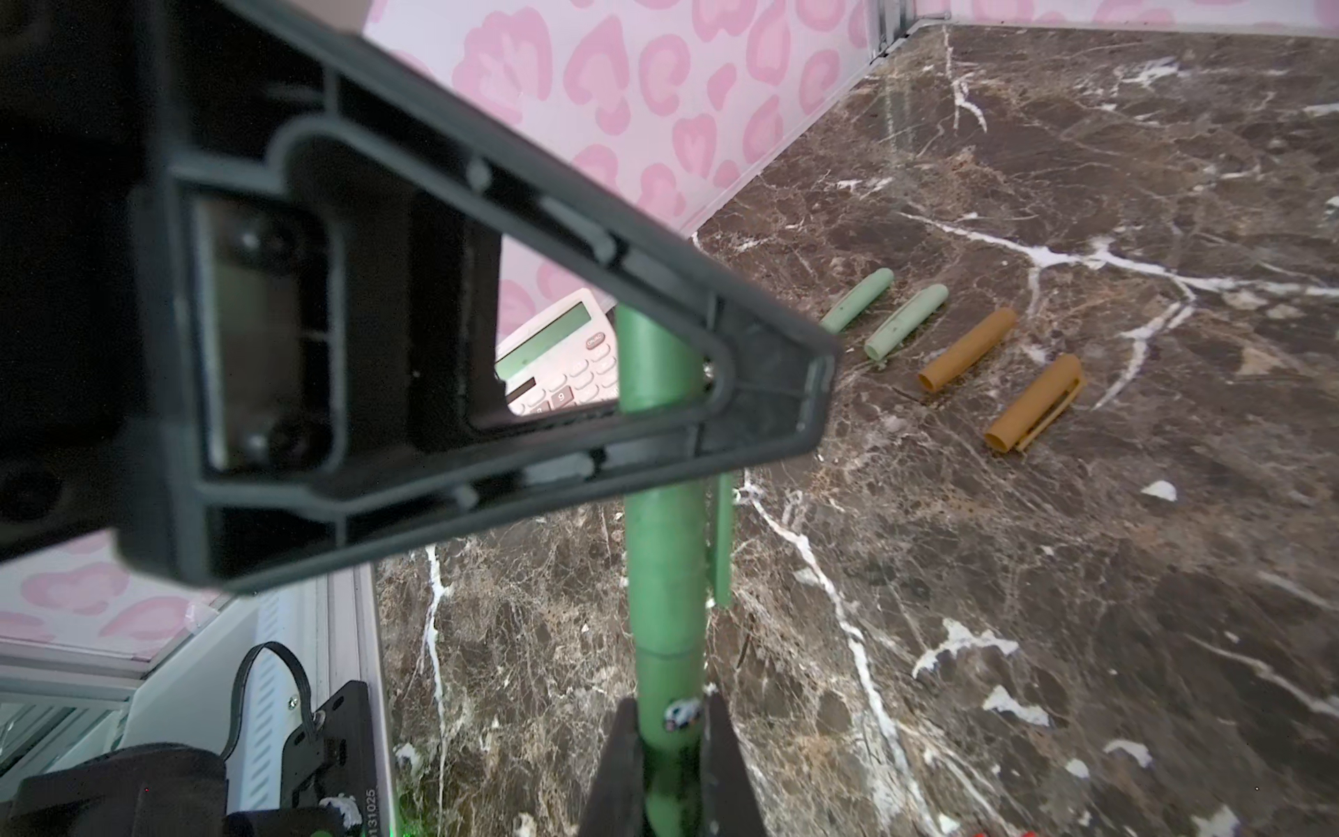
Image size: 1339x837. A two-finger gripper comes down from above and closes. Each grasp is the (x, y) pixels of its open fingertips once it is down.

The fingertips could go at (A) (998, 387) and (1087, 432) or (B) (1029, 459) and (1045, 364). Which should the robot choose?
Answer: A

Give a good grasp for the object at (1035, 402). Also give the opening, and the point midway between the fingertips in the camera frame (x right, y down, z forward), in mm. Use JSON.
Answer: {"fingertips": [[999, 389], [1080, 433]], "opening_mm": 40, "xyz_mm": [192, -4, 240]}

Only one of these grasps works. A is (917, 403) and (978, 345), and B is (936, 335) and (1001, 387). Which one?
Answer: B

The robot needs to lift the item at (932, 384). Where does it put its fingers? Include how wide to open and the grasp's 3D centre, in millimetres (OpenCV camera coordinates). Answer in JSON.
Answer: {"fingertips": [[942, 342], [994, 377]], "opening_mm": 35, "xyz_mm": [174, -32, 268]}

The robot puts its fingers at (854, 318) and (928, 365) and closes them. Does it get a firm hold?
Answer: No

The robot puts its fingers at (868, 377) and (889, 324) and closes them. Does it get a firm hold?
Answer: No

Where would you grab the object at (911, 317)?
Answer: [[860, 369], [951, 283]]

